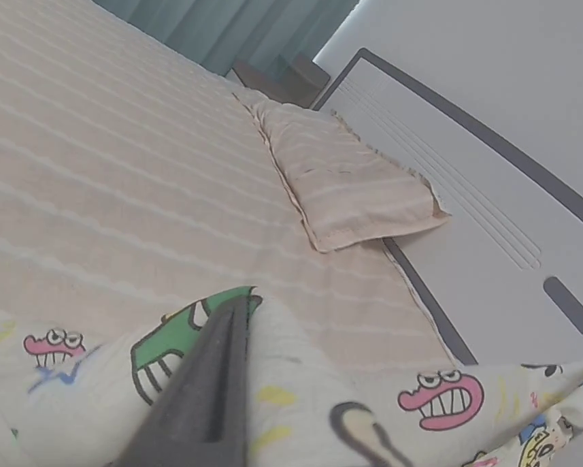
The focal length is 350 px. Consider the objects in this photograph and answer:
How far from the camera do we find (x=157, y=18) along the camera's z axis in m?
1.27

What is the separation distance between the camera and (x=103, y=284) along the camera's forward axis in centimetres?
35.3

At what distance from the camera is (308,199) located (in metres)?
0.84

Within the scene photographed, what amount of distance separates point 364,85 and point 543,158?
2.491 ft

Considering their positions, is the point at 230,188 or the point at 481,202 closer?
the point at 230,188

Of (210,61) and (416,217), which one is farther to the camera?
(210,61)

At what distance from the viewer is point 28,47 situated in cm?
50.1

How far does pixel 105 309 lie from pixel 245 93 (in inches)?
43.58

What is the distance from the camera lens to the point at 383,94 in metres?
1.23

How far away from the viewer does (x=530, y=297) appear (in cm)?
73.7

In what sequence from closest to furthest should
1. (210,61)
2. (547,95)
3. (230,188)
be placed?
(230,188) < (547,95) < (210,61)

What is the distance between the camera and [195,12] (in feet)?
4.32

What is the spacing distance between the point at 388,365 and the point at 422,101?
84.4 centimetres

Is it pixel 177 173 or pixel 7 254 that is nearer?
pixel 7 254

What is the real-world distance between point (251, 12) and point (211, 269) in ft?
4.68

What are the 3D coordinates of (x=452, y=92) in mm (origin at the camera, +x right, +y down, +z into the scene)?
(530, -419, 1027)

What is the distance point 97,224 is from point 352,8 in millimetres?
1703

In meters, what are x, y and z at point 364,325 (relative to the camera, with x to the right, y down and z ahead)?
(0.137, 0.174, 0.680)

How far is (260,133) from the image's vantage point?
105.0 centimetres

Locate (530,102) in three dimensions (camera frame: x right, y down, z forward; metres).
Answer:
(0.664, -0.308, 0.824)

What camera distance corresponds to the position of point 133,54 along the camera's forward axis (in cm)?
85.0

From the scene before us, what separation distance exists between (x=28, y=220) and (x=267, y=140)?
782 millimetres

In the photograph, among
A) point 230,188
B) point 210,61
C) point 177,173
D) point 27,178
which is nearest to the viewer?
point 27,178
